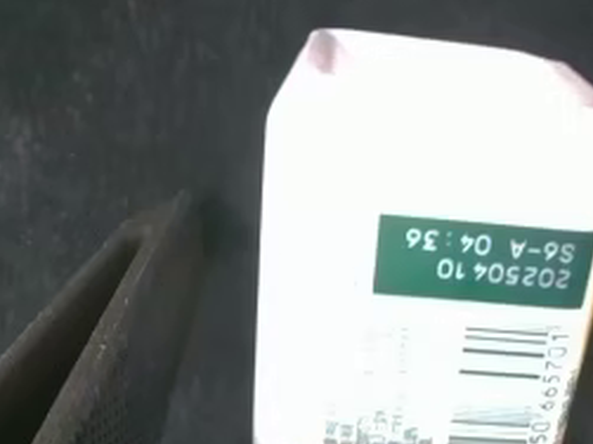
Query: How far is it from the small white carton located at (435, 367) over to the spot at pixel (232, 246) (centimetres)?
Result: 4.8
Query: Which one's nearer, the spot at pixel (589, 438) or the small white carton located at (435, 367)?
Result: small white carton located at (435, 367)
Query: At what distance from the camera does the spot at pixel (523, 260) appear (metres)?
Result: 0.081
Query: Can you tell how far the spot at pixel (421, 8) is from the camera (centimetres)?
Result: 10.7
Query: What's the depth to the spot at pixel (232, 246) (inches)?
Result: 5.0
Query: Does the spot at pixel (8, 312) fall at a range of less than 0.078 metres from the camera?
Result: No
